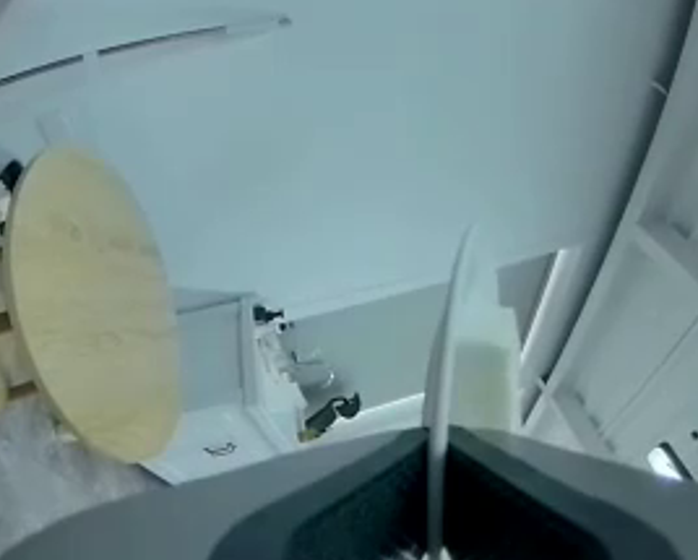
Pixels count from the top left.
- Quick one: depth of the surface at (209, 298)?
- Looking through the camera, the surface at (209, 298) is about 1636mm away.
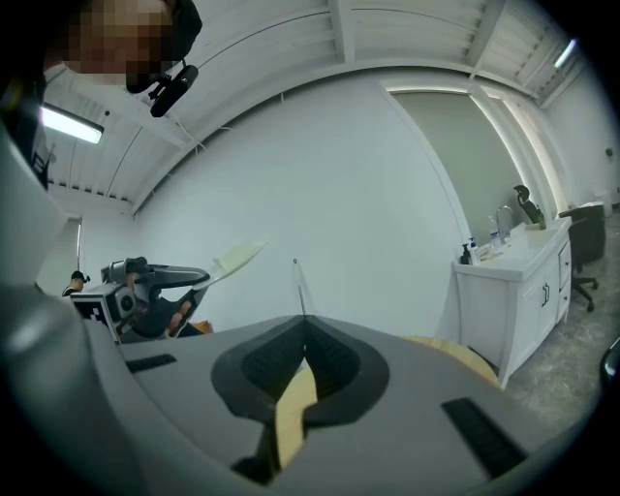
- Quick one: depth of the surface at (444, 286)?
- Looking through the camera, the surface at (444, 286) is about 732mm away.
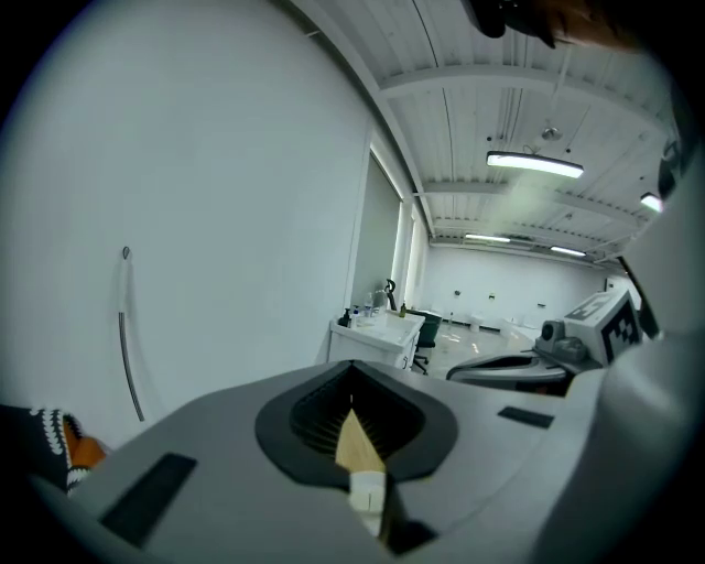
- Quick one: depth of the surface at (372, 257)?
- Looking through the camera, the surface at (372, 257) is about 1788mm away.
